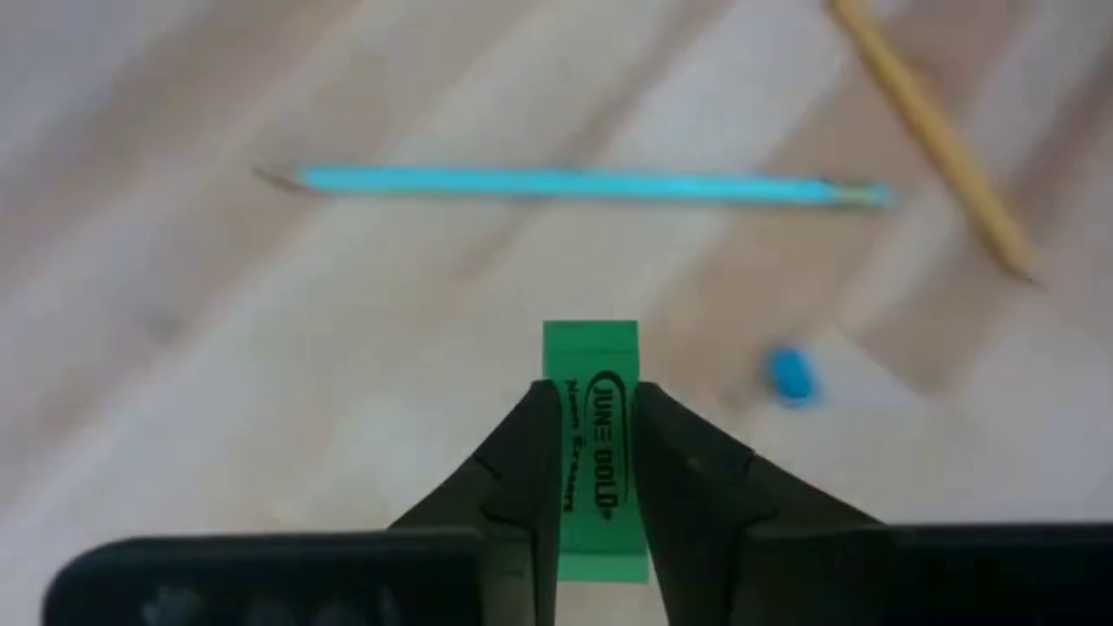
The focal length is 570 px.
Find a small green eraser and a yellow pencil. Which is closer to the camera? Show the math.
Small green eraser: pixel (592, 372), depth: about 10.6 cm
Yellow pencil: pixel (931, 129), depth: about 19.1 cm
Depths: 10.6 < 19.1
Closer to the camera: small green eraser
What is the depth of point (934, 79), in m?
0.198
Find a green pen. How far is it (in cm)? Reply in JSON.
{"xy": [574, 181], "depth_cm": 17.4}
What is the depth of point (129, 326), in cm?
15.1
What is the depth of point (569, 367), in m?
0.106
